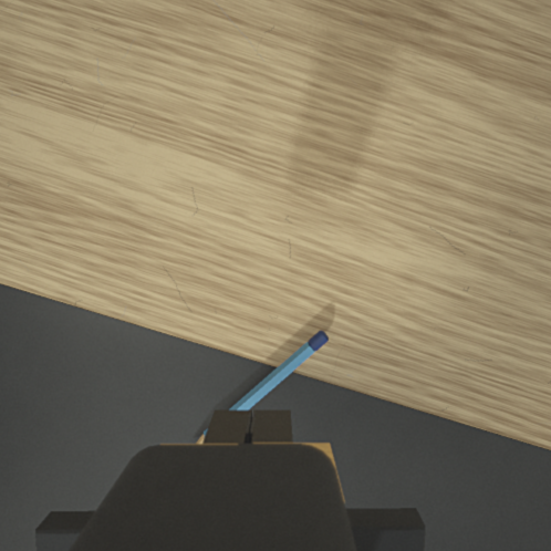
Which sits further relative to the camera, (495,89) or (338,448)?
(338,448)

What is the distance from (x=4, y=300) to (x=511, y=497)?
29.7cm

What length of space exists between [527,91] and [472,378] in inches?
5.78

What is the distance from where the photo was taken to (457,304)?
0.171m

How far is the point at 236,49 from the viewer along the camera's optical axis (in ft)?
0.521

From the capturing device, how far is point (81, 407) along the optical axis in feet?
0.610

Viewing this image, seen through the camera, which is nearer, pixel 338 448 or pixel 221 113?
pixel 221 113

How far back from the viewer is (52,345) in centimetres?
18.2

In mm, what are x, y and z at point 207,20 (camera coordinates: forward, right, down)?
(158, -32, -122)

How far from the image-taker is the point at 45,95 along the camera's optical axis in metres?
0.165

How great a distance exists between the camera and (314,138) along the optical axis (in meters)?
0.163

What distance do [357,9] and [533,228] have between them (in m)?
0.138

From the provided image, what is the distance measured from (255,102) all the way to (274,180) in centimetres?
3.9

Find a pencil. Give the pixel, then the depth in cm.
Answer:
[279, 374], 17.2 cm

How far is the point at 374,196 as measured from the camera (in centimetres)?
16.5

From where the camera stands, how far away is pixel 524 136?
0.158 m

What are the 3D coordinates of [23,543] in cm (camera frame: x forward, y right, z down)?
(19.9, -14.7, 15.7)
